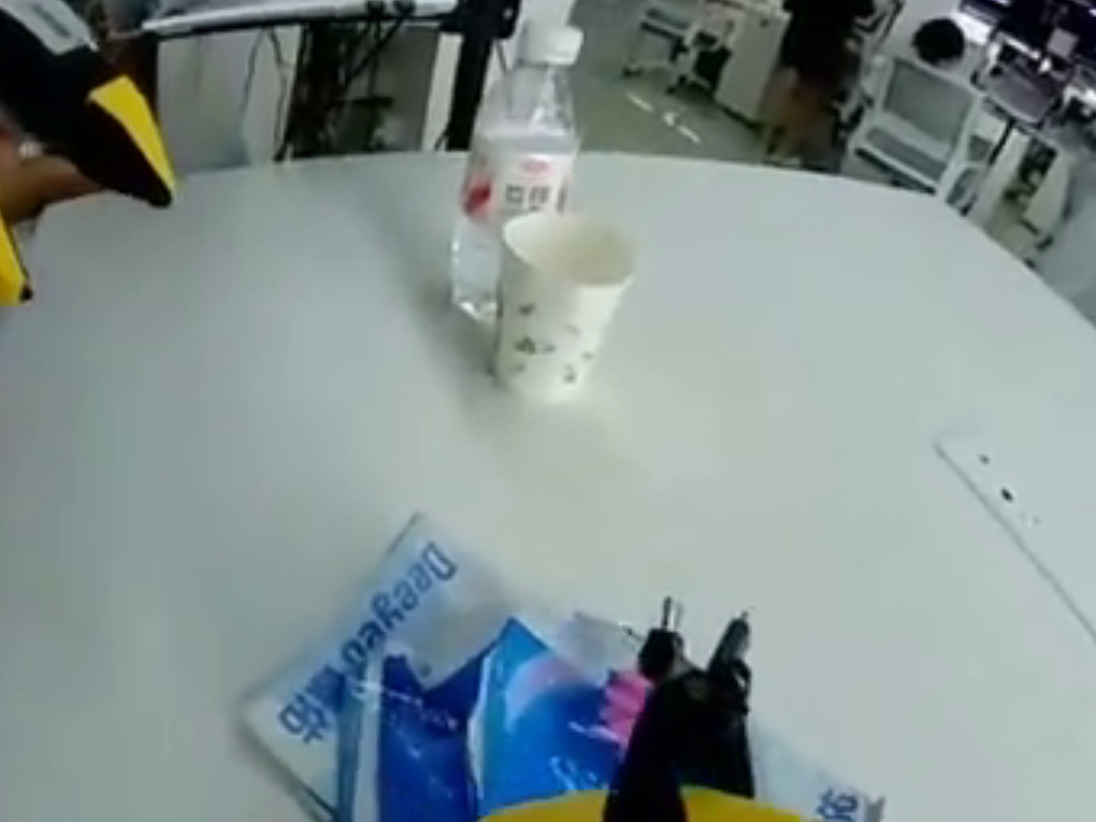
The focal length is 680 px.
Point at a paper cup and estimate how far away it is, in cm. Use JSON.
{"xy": [575, 304], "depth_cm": 31.0}
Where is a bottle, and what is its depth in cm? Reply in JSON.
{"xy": [523, 137], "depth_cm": 31.9}
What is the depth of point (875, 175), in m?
2.671
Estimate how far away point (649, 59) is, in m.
4.042
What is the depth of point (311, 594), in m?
0.245
